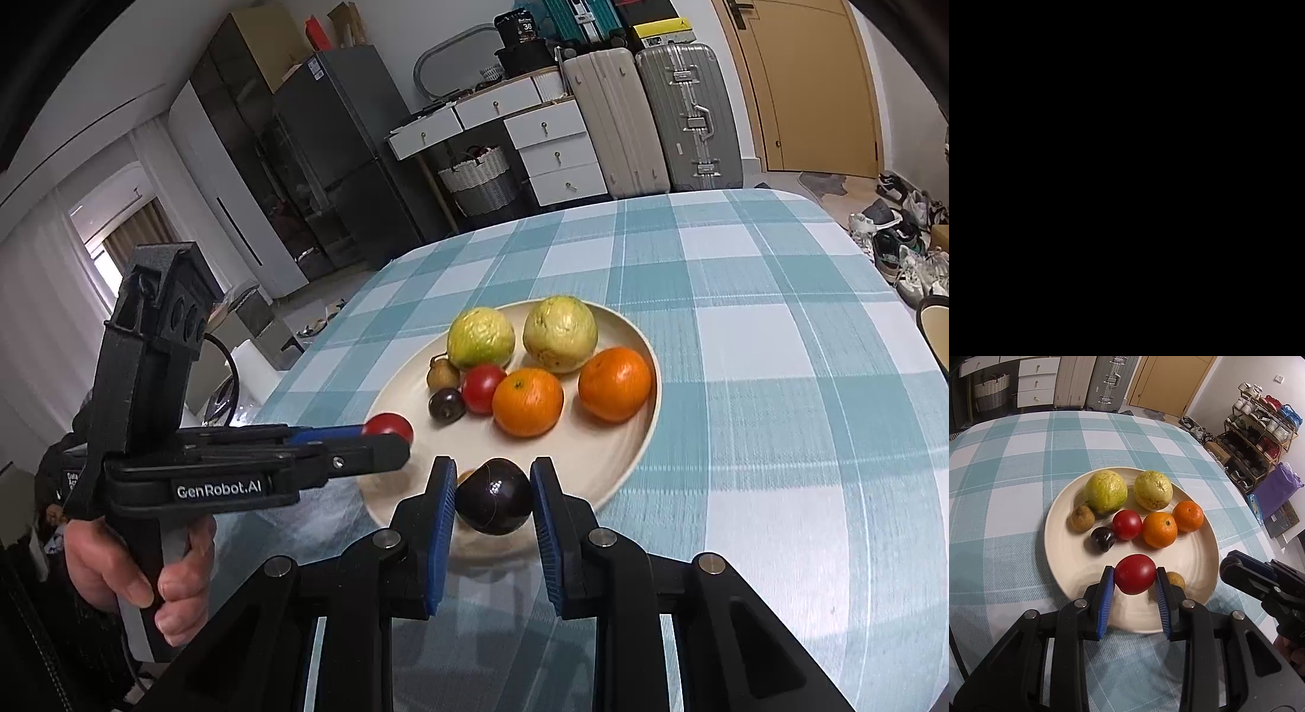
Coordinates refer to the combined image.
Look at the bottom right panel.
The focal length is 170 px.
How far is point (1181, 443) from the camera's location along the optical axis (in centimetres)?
38.1

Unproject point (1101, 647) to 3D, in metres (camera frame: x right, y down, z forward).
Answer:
(-0.024, 0.103, 0.127)

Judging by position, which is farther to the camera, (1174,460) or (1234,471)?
(1234,471)

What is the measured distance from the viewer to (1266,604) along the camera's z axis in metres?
0.090

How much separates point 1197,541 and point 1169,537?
6.3 cm

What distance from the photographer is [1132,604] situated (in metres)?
0.154

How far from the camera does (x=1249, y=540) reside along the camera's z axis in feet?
0.871

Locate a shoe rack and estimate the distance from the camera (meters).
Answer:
[1260, 438], 0.969 meters

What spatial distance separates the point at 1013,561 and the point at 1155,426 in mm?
452

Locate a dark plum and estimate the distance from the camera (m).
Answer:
[1102,539], 0.158 m

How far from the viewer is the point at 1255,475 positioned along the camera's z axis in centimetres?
112.8

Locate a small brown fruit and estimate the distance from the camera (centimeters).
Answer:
(1081,518), 16.0 centimeters

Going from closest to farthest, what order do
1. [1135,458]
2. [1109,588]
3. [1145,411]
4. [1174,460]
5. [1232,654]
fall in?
[1232,654] → [1109,588] → [1135,458] → [1174,460] → [1145,411]

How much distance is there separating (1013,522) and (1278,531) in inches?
70.20

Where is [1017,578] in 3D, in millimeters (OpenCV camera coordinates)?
(-108, 44, 135)

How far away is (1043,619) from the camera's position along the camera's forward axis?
0.242 feet

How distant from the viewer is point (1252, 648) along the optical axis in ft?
0.149

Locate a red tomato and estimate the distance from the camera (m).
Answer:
(1126,524), 0.168 m

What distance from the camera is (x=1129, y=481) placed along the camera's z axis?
0.221 metres

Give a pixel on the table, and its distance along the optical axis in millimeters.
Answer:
(1002, 493), 172 millimeters

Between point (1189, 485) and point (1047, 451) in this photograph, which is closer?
point (1047, 451)

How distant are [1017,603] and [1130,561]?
0.380ft

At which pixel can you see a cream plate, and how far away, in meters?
[1194, 553], 0.203 meters
